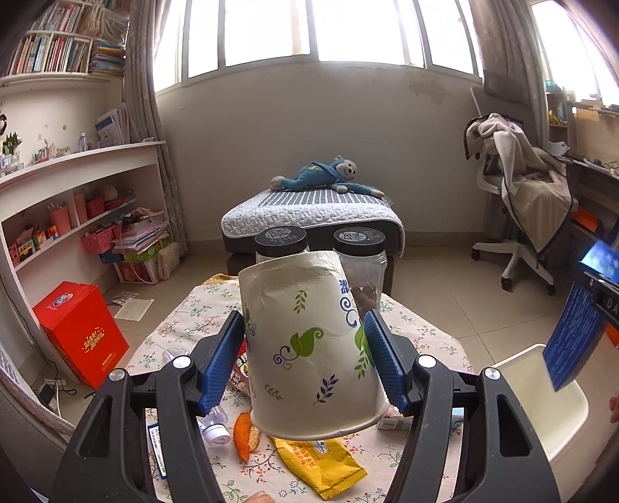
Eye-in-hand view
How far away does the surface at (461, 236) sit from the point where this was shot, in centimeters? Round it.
Roughly 125 centimeters.
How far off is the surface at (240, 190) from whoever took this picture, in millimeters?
That's 1242 millimeters.
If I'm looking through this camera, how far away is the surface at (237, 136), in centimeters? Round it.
Around 111 centimeters.
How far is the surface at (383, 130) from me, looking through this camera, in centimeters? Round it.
Around 106 centimeters.
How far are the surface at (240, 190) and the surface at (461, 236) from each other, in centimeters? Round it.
134 centimeters
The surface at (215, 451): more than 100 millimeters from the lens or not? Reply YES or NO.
YES.
